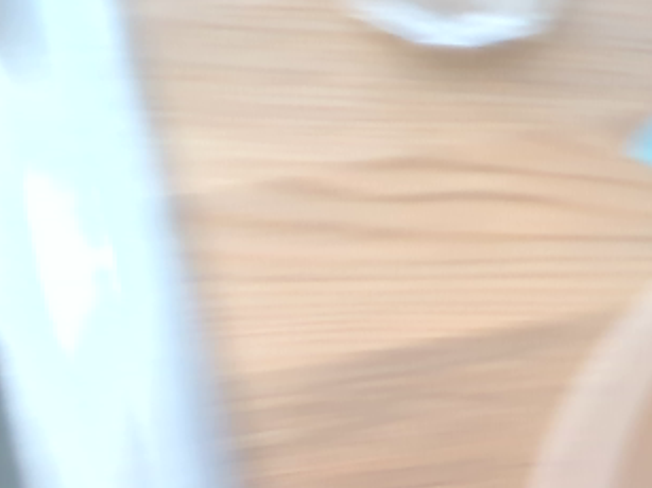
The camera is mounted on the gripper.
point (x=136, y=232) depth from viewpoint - 13.1 in
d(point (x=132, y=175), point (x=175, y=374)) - 2.1 in
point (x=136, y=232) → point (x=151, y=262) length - 0.4 in
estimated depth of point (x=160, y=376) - 12.7 in
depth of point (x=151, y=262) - 13.0 in
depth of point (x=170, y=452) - 12.5 in
